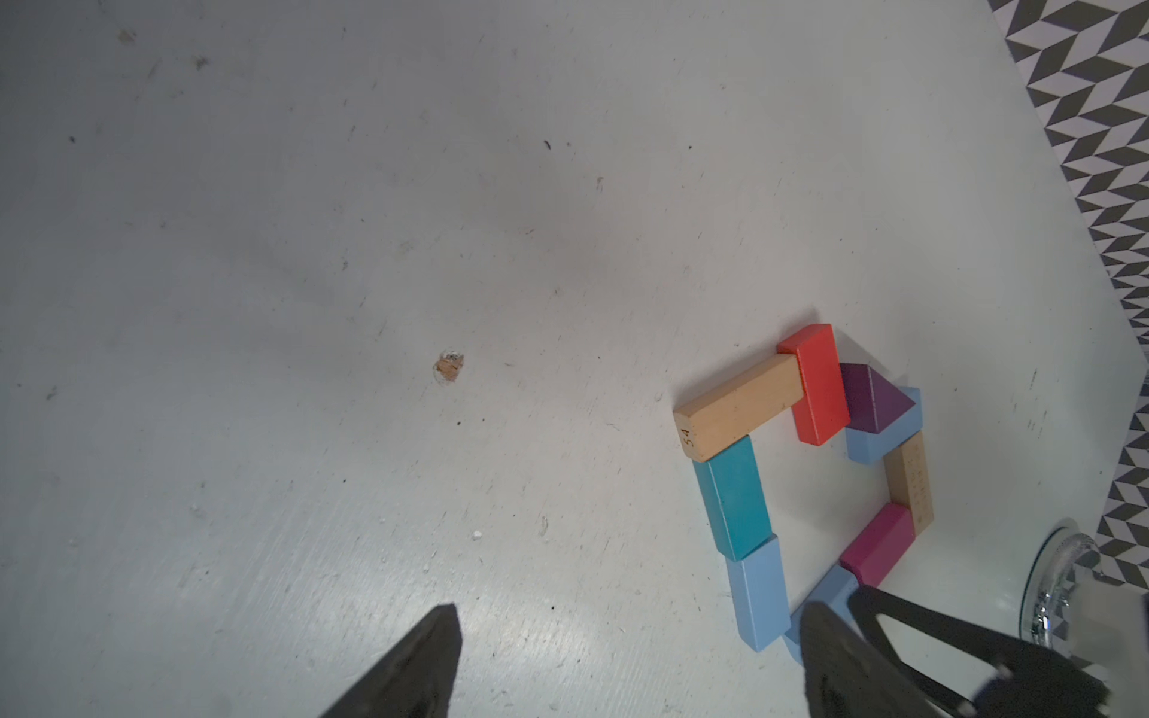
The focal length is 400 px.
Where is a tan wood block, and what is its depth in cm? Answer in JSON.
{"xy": [748, 399], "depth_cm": 21.3}
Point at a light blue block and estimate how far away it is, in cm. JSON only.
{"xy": [756, 574], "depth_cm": 23.1}
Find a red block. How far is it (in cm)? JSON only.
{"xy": [820, 412], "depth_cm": 23.8}
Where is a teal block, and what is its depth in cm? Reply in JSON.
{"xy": [727, 474], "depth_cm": 21.2}
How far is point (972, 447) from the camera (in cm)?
36.1
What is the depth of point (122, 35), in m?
0.112
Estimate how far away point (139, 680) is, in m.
0.127
